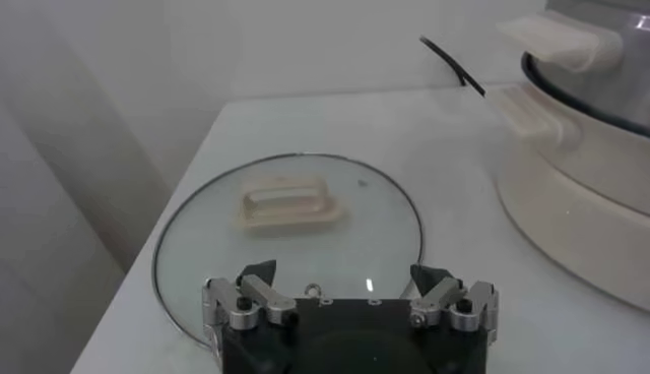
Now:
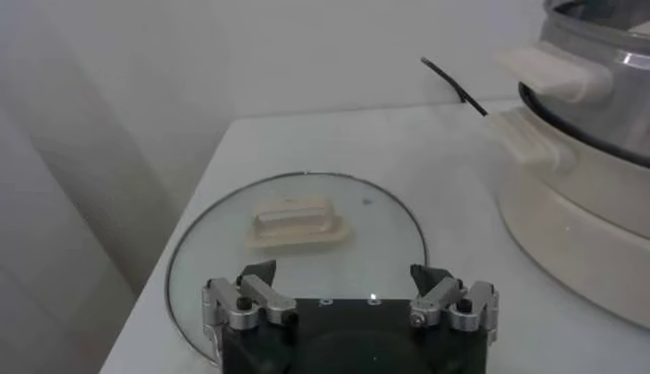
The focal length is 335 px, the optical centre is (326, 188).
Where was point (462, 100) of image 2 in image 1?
[462, 82]
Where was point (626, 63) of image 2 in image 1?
[639, 27]
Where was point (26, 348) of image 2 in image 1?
[14, 331]
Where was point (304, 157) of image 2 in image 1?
[298, 138]
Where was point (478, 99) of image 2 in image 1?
[478, 80]
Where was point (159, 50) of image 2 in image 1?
[150, 27]
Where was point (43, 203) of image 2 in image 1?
[30, 185]
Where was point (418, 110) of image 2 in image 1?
[417, 92]
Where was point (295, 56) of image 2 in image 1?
[290, 35]
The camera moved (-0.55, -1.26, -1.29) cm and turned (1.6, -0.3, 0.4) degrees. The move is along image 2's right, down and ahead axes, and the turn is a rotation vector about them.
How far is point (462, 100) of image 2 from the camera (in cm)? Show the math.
Match in image 1: (462, 82)
Lens distortion: small
With the camera's turn undone = (462, 82) rotated by (-1.6, 0.3, -0.4) degrees = (462, 91)
Parallax in y = 91 − 100 = -9 px, too small to triangulate
Depth ≈ 62.9 cm
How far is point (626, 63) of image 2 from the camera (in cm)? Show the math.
Match in image 1: (639, 27)
Lens distortion: small
With the camera's turn undone = (639, 27) rotated by (-1.6, 0.3, -0.4) degrees = (637, 35)
Parallax in y = 35 − 63 = -28 px
Pixels from centre = 35 − 188 = -153 px
Depth = (focal length × move down − pixels from centre × move ahead) ÷ parallax = (335 × (-1.26) − (-153) × (-1.29)) ÷ (-28) = (-422.1 − 197.37) ÷ (-28) = -619.47 ÷ (-28) = 22.1 cm
